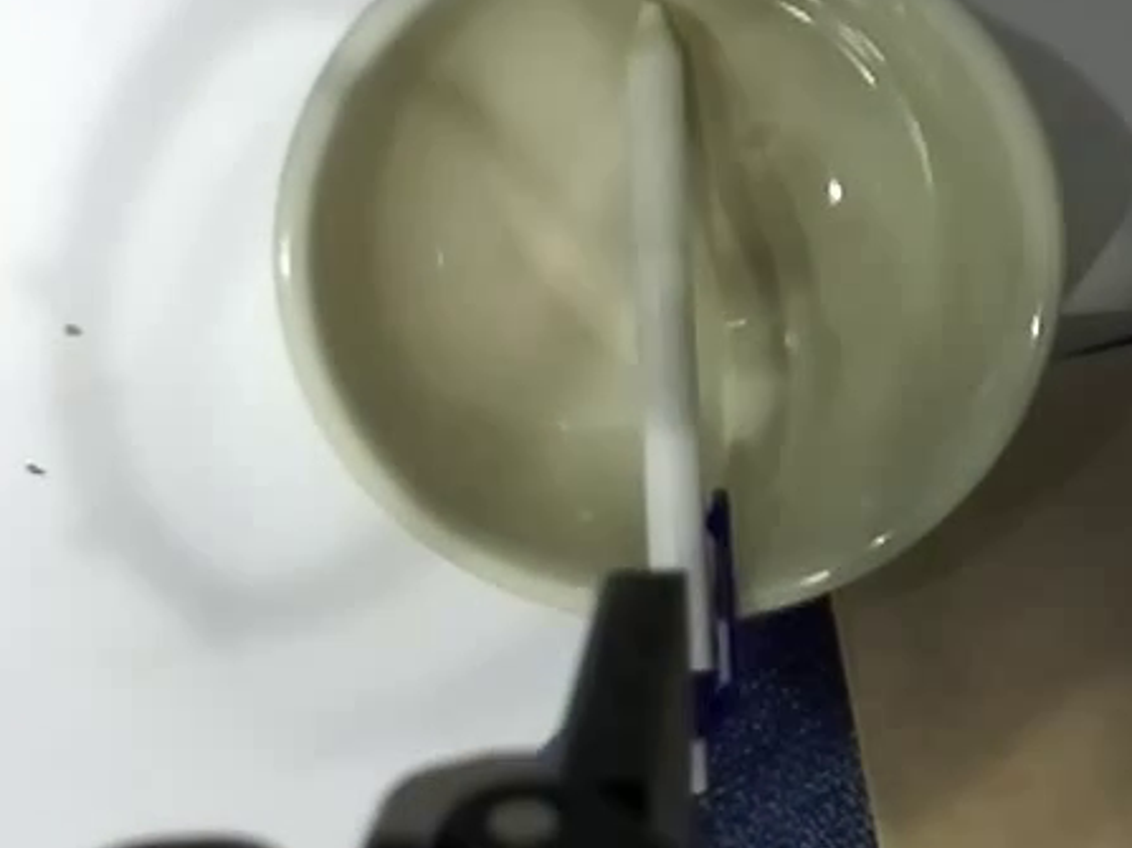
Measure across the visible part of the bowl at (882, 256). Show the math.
Actual span ≈ 12.6 cm
Edges: (277, 231), (1061, 254)
Span in pixels = √((1061 − 277)² + (254 − 231)²) = 784 px
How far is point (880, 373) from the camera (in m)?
0.347
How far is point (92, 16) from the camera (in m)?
0.333
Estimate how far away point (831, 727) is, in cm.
38.7
